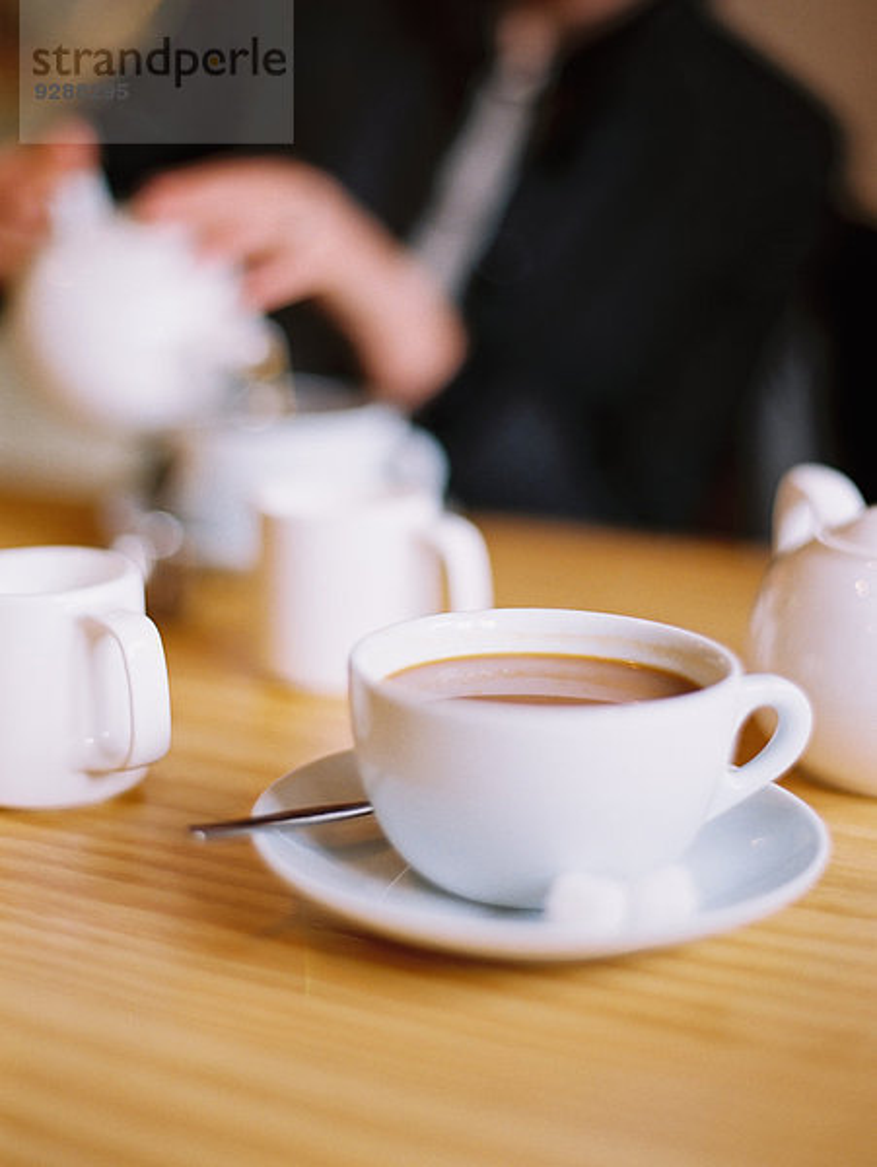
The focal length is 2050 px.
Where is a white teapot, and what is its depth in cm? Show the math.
Pixel: (129, 319)
Edges: (43, 247), (228, 401)
Size in the image = sqrt((228 - 43)^2 + (401 - 247)^2) = 241 px
Physical size: about 10.5 cm
Depth = focal length * physical size / size in the image = 2050 * 10.5 / 241 = 89.3 cm
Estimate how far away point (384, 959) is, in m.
0.555
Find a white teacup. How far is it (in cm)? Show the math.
Pixel: (553, 753)
Edges: (358, 761), (806, 742)
Size in the image = sqrt((806 - 358)^2 + (761 - 742)^2) = 448 px
Physical size: about 11.8 cm
Depth = focal length * physical size / size in the image = 2050 * 11.8 / 448 = 54.0 cm
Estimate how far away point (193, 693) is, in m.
0.773
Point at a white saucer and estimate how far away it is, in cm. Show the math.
Pixel: (448, 922)
Edges: (265, 860), (809, 884)
Size in the image = sqrt((809 - 265)^2 + (884 - 860)^2) = 545 px
Physical size: about 14.9 cm
Depth = focal length * physical size / size in the image = 2050 * 14.9 / 545 = 56.0 cm
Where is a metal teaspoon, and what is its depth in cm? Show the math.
Pixel: (282, 819)
Edges: (189, 831), (370, 808)
Size in the image = sqrt((370 - 189)^2 + (831 - 808)^2) = 182 px
Physical size: about 5.2 cm
Depth = focal length * physical size / size in the image = 2050 * 5.2 / 182 = 58.6 cm
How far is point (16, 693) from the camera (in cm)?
62.6
